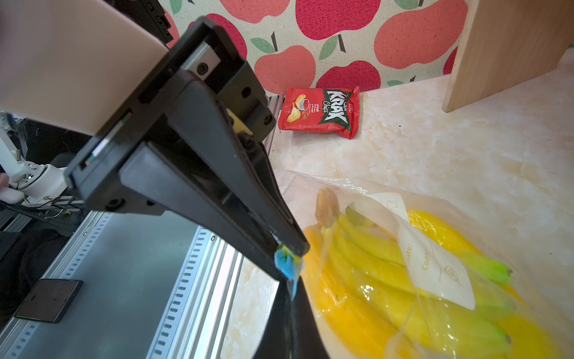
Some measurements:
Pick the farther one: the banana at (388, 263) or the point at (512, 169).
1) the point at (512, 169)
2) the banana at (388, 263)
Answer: 1)
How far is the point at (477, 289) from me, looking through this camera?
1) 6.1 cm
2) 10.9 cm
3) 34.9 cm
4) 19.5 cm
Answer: 4)
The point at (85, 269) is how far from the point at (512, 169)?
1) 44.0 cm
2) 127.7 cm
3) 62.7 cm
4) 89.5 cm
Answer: 4)
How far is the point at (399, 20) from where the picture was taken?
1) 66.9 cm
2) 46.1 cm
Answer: 2)
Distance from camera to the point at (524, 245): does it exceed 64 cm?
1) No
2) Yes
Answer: 1)
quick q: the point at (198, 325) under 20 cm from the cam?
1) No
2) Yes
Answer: 1)
